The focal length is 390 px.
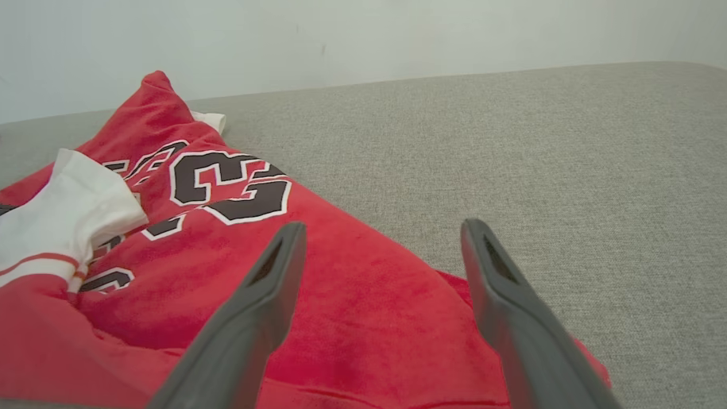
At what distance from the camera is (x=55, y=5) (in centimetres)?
60.9

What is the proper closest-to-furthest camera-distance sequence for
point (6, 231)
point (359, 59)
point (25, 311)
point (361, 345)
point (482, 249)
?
point (482, 249), point (361, 345), point (25, 311), point (6, 231), point (359, 59)

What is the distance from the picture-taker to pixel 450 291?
16.8cm

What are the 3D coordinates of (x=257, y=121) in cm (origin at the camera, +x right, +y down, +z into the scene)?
(-9.9, -7.7, 37.0)

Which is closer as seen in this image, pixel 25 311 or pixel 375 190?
pixel 25 311

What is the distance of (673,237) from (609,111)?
153 millimetres

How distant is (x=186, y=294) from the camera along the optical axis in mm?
191

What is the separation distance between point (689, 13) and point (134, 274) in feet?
2.454

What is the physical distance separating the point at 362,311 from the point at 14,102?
87.0cm

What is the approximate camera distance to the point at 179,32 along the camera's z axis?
61.6cm

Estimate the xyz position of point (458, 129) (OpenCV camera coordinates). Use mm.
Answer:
(76, -60, 308)

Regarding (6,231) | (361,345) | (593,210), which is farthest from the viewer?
(6,231)

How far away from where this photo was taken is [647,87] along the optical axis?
0.345 m

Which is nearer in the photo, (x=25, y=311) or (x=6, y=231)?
(x=25, y=311)

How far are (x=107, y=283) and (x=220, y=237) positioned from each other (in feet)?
0.191

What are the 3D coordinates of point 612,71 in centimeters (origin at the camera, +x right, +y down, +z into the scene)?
(26.9, -14.4, 39.3)

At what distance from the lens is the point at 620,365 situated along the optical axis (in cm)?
15.6

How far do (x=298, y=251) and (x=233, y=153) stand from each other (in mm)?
197

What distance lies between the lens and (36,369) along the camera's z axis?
0.604 feet

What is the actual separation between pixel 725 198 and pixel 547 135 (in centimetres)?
11.8

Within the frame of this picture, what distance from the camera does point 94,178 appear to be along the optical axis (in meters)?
0.255

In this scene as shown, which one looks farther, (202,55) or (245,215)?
(202,55)

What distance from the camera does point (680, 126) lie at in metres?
0.278
